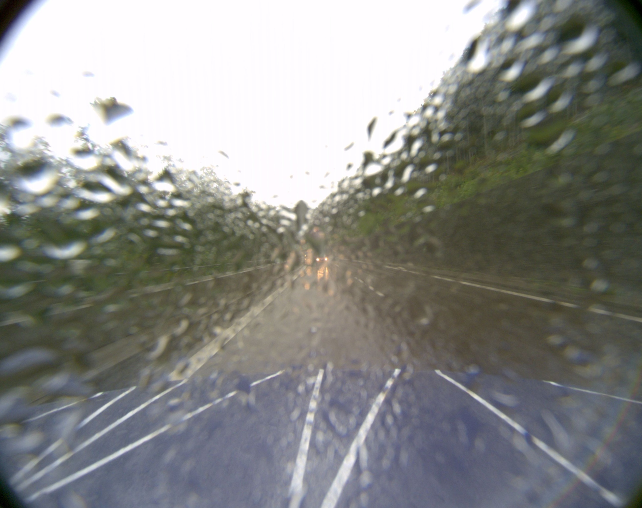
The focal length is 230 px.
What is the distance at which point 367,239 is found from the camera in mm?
41249

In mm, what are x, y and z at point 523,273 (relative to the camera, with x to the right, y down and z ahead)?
(7732, 649, 8677)

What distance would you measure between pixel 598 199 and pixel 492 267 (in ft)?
13.5

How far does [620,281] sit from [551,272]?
5.89ft

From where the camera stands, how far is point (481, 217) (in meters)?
12.1

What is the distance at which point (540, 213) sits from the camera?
28.6 ft

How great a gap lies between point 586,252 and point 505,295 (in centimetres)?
241

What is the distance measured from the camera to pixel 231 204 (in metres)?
46.1

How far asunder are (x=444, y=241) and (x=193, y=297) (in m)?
14.8

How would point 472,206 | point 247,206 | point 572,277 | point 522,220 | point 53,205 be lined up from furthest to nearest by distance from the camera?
point 247,206 → point 53,205 → point 472,206 → point 522,220 → point 572,277

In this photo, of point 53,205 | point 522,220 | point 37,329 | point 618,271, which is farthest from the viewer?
point 53,205

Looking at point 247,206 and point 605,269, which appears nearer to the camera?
point 605,269

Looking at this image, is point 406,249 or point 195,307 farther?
point 406,249

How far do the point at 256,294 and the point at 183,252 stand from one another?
1574 cm

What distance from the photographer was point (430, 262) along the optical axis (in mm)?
16105

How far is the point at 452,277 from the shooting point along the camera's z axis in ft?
40.4

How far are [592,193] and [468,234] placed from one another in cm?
573

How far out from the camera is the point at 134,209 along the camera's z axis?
21.4 m

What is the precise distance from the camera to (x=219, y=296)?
7.49m

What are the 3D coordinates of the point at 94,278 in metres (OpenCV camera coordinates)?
(-9.38, 0.91, 9.27)

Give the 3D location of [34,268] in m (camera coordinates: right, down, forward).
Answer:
(-10.56, 0.42, 8.26)

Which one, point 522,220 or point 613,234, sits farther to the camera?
point 522,220

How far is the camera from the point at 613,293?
19.3 ft
